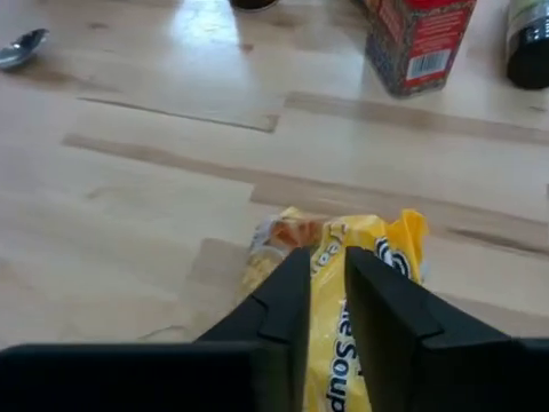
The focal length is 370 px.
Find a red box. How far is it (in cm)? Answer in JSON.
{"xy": [419, 26], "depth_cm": 22.4}
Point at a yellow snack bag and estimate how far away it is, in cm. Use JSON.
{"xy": [292, 230], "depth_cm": 18.8}
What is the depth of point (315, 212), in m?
0.238
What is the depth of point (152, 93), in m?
0.295
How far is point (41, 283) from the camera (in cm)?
22.8
